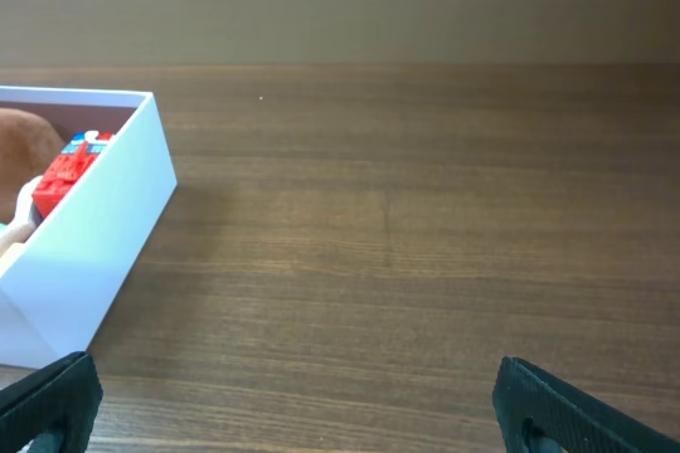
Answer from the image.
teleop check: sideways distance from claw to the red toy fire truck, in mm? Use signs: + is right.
-161
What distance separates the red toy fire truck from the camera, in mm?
299
